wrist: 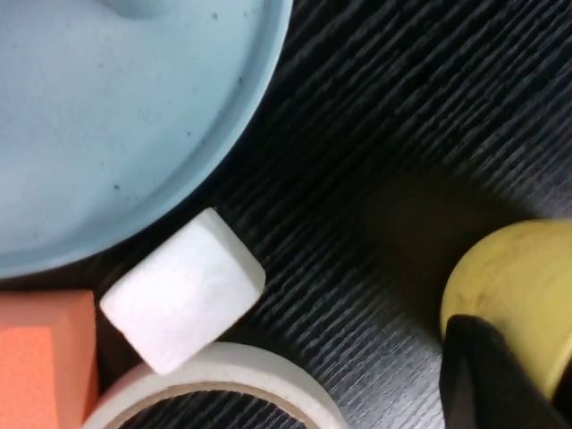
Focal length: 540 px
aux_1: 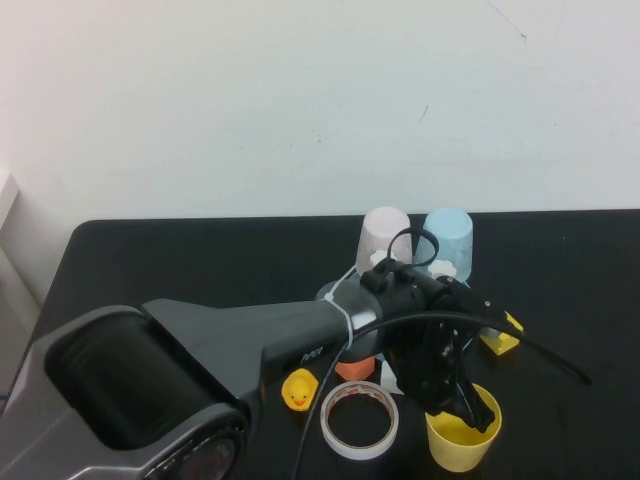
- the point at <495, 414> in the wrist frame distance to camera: 7.8 cm
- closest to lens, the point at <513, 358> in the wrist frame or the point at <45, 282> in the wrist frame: the point at <513, 358> in the wrist frame
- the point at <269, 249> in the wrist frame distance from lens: 15.7 cm
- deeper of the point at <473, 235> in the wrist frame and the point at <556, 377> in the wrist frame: the point at <473, 235> in the wrist frame
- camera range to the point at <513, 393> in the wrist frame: 8.3 cm
